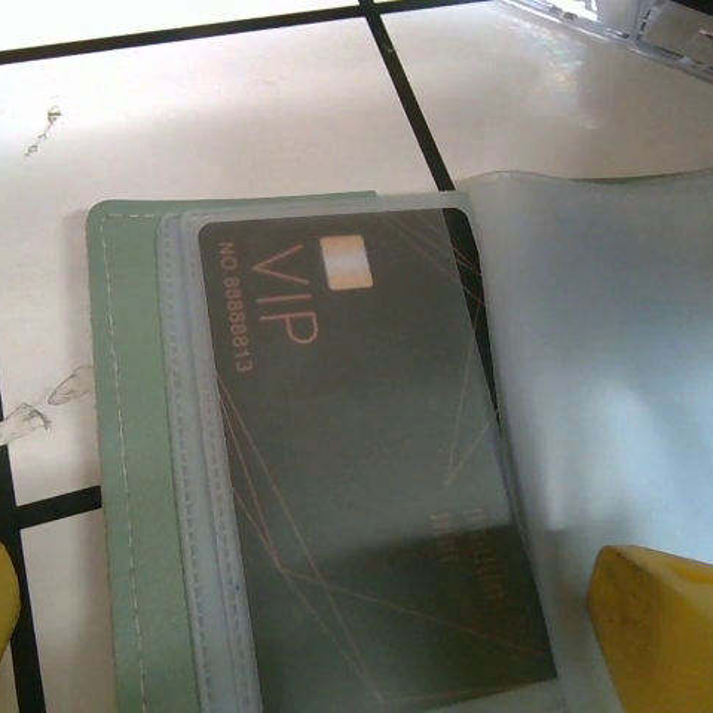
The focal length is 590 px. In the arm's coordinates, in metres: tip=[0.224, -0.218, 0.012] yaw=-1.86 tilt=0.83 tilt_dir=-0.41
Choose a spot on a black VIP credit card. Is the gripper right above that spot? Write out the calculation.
Black VIP credit card: pixel (354, 446)
Going straight down, the gripper lands at: (300, 573)
Error right in the image ≈ 0.010 m
Error up in the image ≈ 0.021 m
Image right, in the arm's axes = (cos(yaw), sin(yaw)) = (cos(-1.86), sin(-1.86)) = (-0.285, -0.958)
Image up, in the arm's axes = (-sin(yaw), cos(yaw)) = (0.958, -0.285)
Move = error right × image right + error up × image up = 0.010 × (-0.285, -0.958) + 0.021 × (0.958, -0.285) = (0.017, -0.016) m
New position = tip + move = (0.224, -0.218) + (0.017, -0.016) = (0.241, -0.234) m
Distance to move = √(0.017² + (-0.016)²) = 0.023 m
Lined up (within 0.02 m)? 0.023 ≥ 0.02, so no
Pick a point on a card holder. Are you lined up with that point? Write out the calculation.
Card holder: pixel (124, 446)
Going straight down, the gripper lands at: (300, 573)
Error right in the image ≈ -0.029 m
Error up in the image ≈ 0.020 m
Image right, in the arm's axes = (cos(yaw), sin(yaw)) = (cos(-1.86), sin(-1.86)) = (-0.285, -0.958)
Image up, in the arm's axes = (-sin(yaw), cos(yaw)) = (0.958, -0.285)
Move = error right × image right + error up × image up = -0.029 × (-0.285, -0.958) + 0.020 × (0.958, -0.285) = (0.027, 0.022) m
New position = tip + move = (0.224, -0.218) + (0.027, 0.022) = (0.251, -0.196) m
Distance to move = √(0.027² + 0.022²) = 0.035 m
Lined up (within 0.02 m)? 0.035 ≥ 0.02, so no
